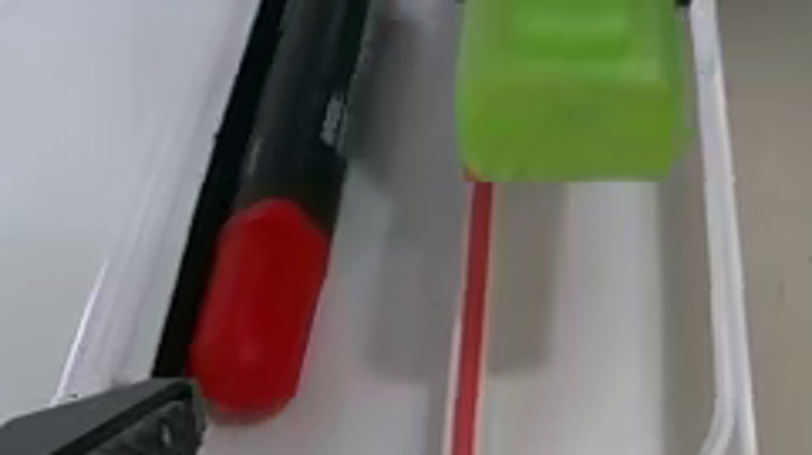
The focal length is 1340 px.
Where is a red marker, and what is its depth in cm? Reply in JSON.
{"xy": [288, 163], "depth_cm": 21.4}
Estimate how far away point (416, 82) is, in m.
0.250
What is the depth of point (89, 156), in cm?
20.9
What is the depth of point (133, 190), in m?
0.212
